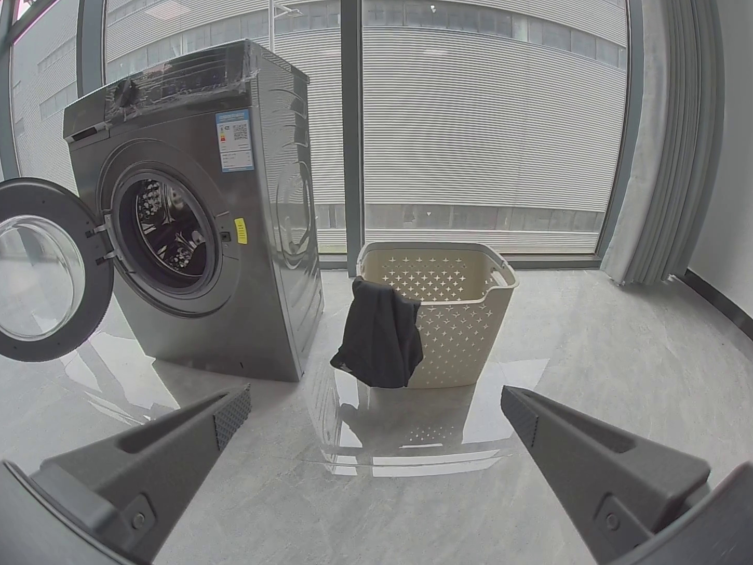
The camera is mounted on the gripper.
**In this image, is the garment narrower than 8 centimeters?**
no

